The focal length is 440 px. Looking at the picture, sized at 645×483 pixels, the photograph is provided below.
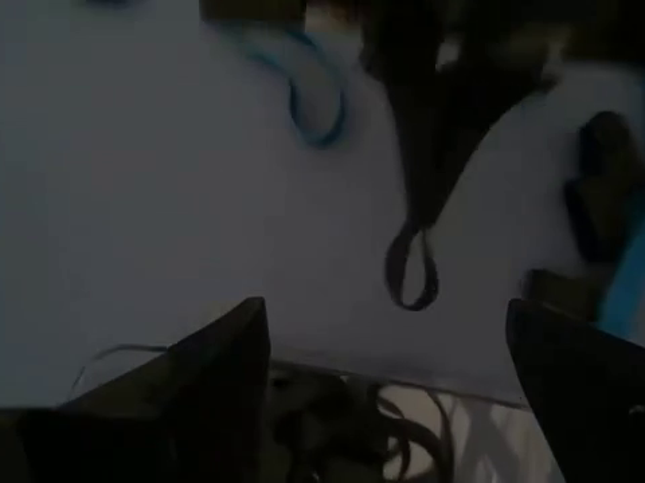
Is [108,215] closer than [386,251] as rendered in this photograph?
No

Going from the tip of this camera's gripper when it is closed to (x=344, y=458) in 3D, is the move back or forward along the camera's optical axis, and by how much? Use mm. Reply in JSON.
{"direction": "forward", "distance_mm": 140}

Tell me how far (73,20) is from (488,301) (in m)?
0.38

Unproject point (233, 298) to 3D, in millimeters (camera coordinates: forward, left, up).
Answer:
(305, 61, -39)

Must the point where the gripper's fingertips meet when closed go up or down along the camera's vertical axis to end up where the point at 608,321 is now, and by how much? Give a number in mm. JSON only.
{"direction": "down", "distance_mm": 26}

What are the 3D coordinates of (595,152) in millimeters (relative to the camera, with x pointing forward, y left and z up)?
(255, -168, 55)

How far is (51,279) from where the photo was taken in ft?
1.10

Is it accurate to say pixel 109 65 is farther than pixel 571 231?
Yes

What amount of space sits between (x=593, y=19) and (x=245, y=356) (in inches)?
6.36

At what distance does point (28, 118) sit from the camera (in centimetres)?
35.5

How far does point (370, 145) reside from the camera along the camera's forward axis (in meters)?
0.30

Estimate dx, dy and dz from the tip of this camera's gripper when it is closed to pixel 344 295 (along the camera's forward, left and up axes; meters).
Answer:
(0.181, 0.003, -0.016)

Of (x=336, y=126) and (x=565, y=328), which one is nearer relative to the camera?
(x=565, y=328)

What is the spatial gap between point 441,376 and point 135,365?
0.693 ft

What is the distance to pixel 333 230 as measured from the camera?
0.969 feet

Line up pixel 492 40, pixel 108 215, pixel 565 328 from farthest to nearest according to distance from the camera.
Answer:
pixel 108 215, pixel 492 40, pixel 565 328

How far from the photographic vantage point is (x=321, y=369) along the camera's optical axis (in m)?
0.29

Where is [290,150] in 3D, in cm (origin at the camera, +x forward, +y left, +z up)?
(30.8, 2.2, 6.4)

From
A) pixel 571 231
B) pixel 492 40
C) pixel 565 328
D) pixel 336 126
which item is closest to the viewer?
pixel 565 328

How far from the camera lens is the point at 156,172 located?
327 mm

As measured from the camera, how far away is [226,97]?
32.3 centimetres

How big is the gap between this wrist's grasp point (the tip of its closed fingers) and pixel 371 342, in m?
0.18

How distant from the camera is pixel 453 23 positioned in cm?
14.7

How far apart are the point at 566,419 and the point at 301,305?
22.4 centimetres

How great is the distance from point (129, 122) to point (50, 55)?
9.4cm

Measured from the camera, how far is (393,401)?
0.886 feet
